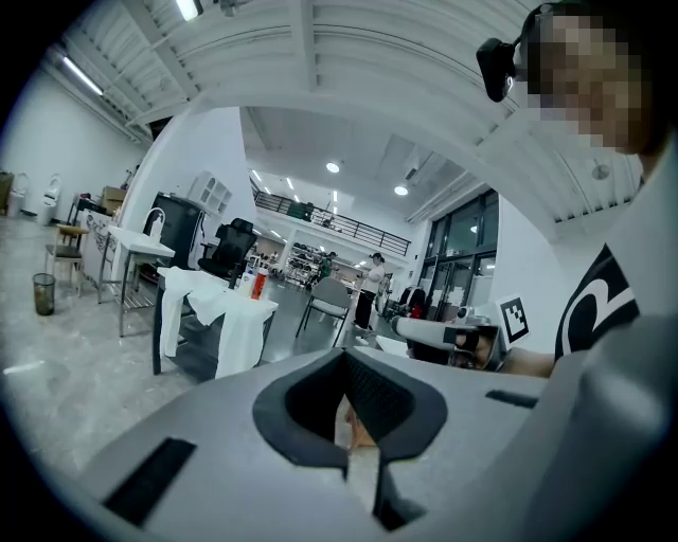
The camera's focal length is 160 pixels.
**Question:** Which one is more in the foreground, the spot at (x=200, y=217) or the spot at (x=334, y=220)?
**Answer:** The spot at (x=200, y=217)

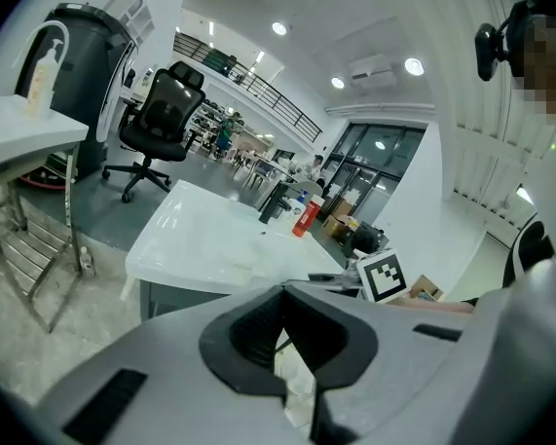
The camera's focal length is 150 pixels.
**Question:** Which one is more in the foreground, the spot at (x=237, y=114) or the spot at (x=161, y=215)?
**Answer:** The spot at (x=161, y=215)

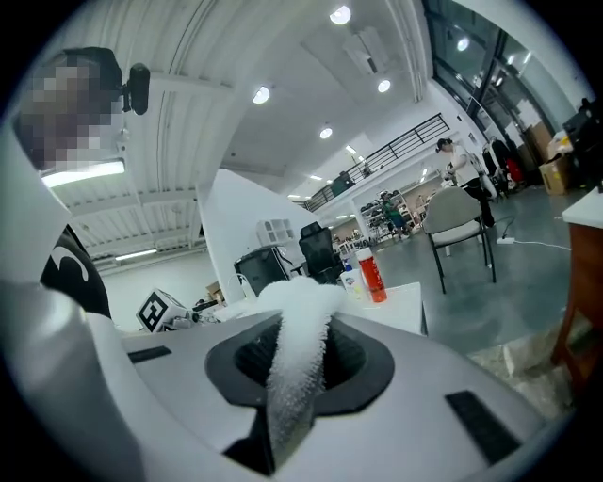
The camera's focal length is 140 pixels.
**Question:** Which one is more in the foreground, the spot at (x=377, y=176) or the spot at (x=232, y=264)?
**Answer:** The spot at (x=232, y=264)

